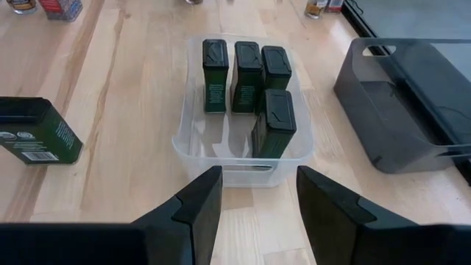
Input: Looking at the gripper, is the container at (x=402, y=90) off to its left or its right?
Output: Right
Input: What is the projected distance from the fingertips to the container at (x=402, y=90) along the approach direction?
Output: 0.315 metres
